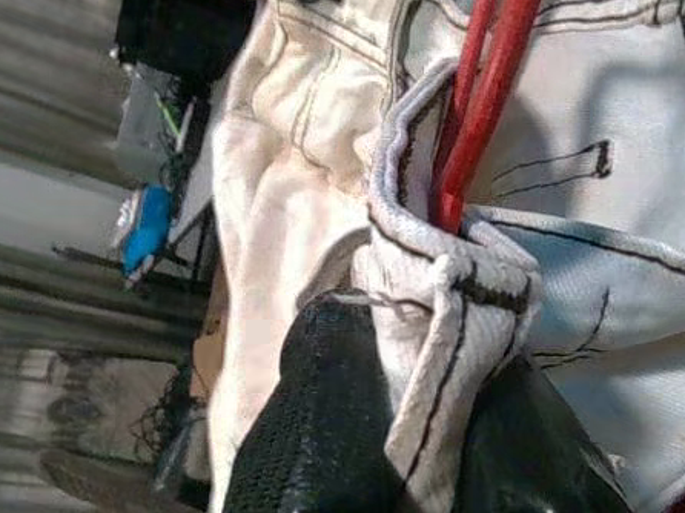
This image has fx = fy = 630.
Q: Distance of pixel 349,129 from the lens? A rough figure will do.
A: Roughly 10 in
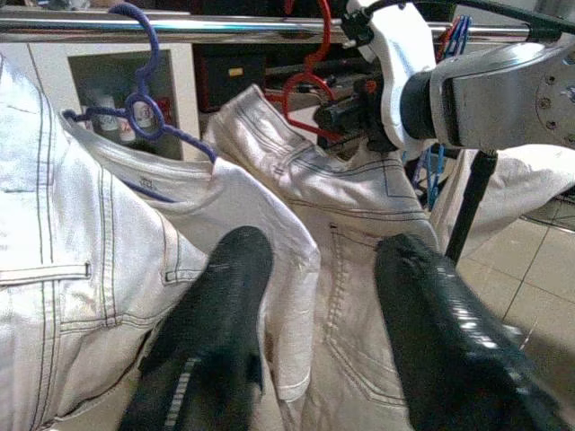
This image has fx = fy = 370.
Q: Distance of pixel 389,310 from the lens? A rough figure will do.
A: Roughly 3 in
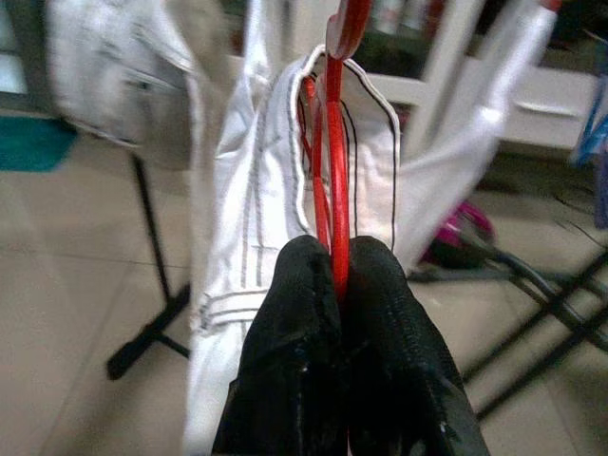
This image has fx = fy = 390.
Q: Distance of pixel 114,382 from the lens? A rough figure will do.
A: Roughly 33 in
